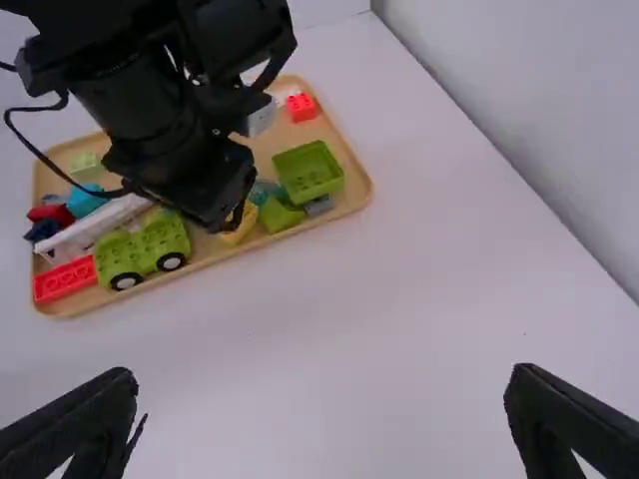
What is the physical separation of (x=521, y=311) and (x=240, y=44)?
0.328 metres

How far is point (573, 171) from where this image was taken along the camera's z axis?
1.361 ft

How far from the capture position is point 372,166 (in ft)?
1.572

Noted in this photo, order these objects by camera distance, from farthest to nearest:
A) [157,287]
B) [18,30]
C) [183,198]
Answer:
[18,30] > [157,287] > [183,198]

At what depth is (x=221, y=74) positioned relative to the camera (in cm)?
22.7

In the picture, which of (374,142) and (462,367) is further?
(374,142)

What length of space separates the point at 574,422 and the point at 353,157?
1.405 ft

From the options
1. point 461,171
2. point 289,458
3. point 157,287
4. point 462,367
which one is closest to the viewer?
point 289,458

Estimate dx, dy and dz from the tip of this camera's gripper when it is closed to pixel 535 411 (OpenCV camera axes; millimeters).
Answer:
(45, 1, -12)

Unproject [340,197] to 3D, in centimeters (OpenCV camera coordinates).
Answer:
(2.3, -5.4, 45.1)

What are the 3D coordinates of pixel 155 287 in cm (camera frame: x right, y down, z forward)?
(-17.2, 4.5, 40.6)

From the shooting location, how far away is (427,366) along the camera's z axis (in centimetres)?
34.4

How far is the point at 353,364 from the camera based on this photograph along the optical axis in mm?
349

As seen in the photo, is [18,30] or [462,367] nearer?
[462,367]

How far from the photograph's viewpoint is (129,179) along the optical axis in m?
0.291

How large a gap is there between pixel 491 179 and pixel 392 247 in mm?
154

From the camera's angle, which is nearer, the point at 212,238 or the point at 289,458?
the point at 289,458

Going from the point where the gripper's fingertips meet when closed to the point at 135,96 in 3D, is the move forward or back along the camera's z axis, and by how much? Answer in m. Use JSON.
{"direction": "forward", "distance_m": 0.114}

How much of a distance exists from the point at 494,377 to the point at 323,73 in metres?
0.475

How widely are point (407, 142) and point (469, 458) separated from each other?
1.168 feet

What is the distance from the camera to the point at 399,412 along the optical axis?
32.5 centimetres

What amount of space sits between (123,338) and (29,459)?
351 millimetres

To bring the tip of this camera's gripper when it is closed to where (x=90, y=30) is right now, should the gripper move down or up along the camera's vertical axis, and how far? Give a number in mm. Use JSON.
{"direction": "up", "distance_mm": 128}

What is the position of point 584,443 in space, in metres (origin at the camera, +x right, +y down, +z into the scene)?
(0.046, 0.035, 0.068)

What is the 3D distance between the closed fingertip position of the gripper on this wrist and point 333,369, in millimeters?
265

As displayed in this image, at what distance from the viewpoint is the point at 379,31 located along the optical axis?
644 mm

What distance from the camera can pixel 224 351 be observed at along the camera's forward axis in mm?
364
